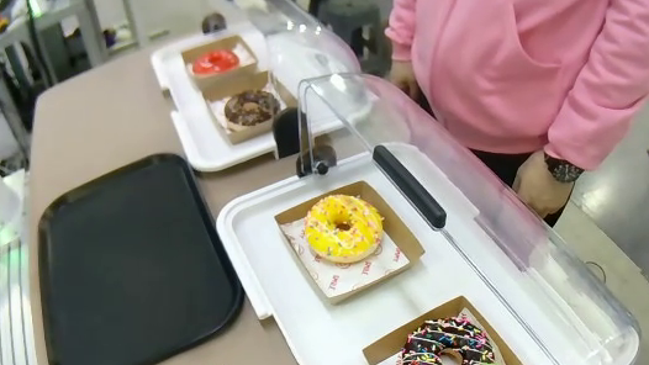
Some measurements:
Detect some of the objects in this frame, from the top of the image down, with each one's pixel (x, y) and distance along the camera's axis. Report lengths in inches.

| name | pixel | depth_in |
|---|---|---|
| brown cardboard box | [189, 56] | 32.5 |
| red donut | [214, 62] | 31.1 |
| brown cardboard box | [230, 84] | 29.4 |
| chocolate sprinkle donut | [251, 107] | 27.2 |
| white tray | [206, 147] | 26.0 |
| black wristwatch | [564, 172] | 23.0 |
| yellow donut | [338, 228] | 21.0 |
| brown cardboard box | [395, 228] | 21.6 |

